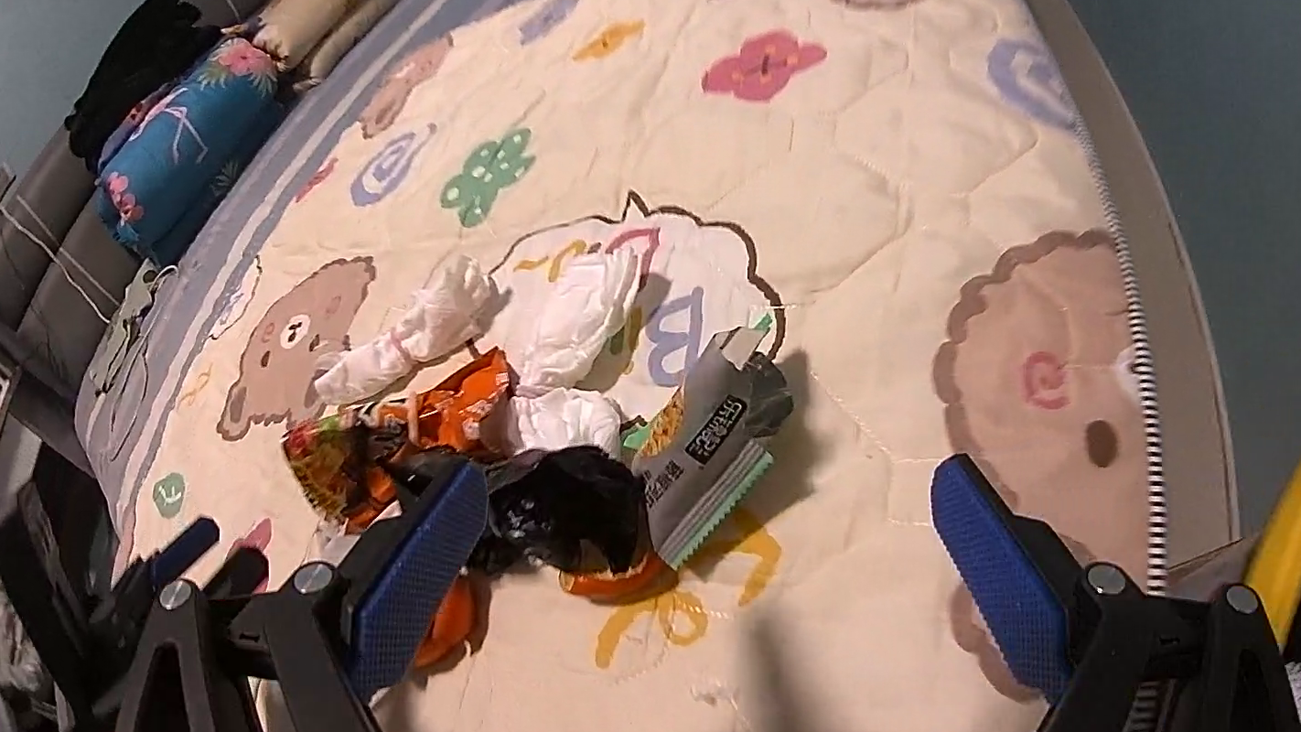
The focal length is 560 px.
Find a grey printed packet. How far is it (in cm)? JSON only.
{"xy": [705, 447], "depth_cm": 17.7}
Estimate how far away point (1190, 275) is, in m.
0.650
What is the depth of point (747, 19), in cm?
40.1
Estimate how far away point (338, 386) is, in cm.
31.6
